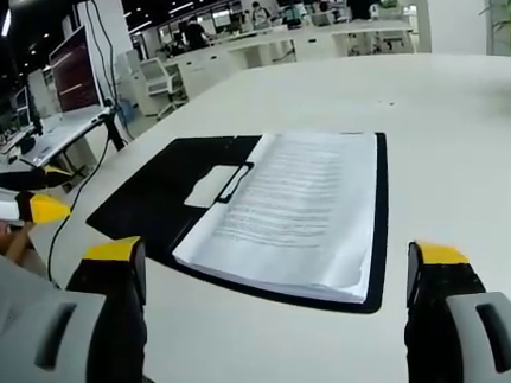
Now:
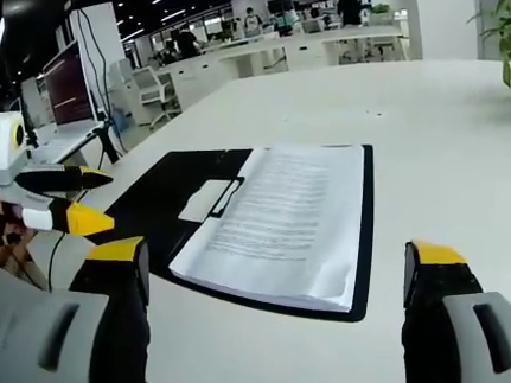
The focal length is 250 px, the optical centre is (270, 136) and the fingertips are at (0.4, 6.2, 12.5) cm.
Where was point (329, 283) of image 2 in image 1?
[343, 272]
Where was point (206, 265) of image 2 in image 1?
[213, 251]
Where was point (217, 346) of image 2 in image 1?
[222, 338]
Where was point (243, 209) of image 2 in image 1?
[252, 194]
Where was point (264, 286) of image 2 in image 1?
[275, 274]
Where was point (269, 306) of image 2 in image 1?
[279, 296]
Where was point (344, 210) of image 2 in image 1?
[358, 196]
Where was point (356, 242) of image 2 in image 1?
[371, 229]
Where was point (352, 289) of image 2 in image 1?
[367, 279]
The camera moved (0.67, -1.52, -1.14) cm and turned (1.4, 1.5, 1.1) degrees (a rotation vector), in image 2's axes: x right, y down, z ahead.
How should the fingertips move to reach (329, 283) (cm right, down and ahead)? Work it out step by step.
Match in image 1: (343, 272)
Lens distortion: too large to triangulate
Depth ~ 20.2 cm
Right of the camera ~ 5.5 cm
Down from the camera ~ 13.9 cm
From the fingertips = (right, down, depth) - fingertips = (5.5, 13.9, 20.2) - (0.4, 6.2, 12.5) = (5.1, 7.7, 7.7) cm
Between the fingers? no
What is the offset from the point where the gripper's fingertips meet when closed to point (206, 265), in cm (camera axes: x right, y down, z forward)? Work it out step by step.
Match in image 1: (213, 251)
Lens distortion: too large to triangulate
Depth ~ 26.2 cm
Right of the camera ~ -7.6 cm
Down from the camera ~ 15.2 cm
From the fingertips = (right, down, depth) - fingertips = (-7.6, 15.2, 26.2) - (0.4, 6.2, 12.5) = (-8.0, 9.0, 13.7) cm
Between the fingers? no
